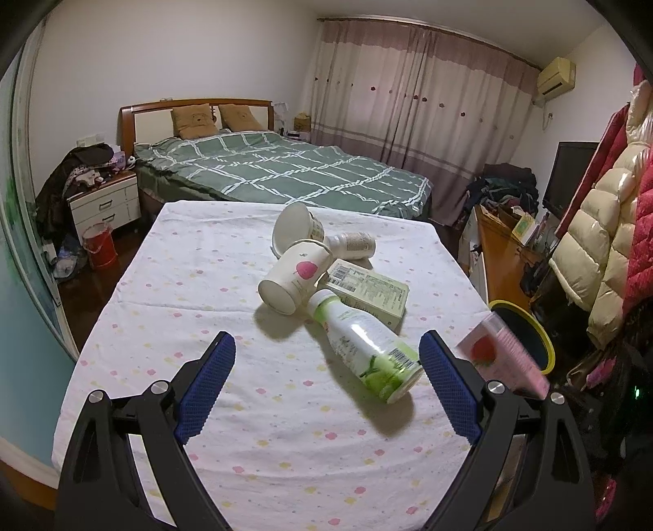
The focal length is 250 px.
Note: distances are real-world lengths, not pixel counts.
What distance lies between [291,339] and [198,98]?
102.68 inches

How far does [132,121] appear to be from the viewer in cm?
131.2

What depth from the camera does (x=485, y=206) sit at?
1843 millimetres

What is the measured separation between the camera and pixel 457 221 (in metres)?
2.71

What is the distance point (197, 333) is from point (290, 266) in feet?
0.45

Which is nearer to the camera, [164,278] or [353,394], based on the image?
[353,394]

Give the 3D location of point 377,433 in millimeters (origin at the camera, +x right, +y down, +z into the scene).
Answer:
(52, 158, 201)

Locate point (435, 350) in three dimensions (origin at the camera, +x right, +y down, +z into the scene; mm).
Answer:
(47, 34, 96)

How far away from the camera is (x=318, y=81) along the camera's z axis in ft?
9.06

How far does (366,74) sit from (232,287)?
11.047ft

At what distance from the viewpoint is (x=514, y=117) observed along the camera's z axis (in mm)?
1872

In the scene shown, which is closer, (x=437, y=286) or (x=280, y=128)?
(x=437, y=286)

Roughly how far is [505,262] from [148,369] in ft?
4.57

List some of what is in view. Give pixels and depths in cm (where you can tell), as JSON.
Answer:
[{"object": "small bottle", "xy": [353, 245], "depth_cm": 41.2}, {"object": "table", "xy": [204, 286], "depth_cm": 31.9}, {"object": "pale green carton", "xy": [372, 292], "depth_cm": 32.8}, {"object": "nightstand", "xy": [104, 204]}, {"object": "green bed", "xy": [278, 172], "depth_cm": 142.6}, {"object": "green-and-white bottle", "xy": [367, 351], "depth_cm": 23.0}]

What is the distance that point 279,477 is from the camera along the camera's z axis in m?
0.15

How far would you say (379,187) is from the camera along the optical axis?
1499mm

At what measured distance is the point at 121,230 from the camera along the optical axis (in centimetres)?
147.1

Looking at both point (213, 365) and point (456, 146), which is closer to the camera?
point (213, 365)
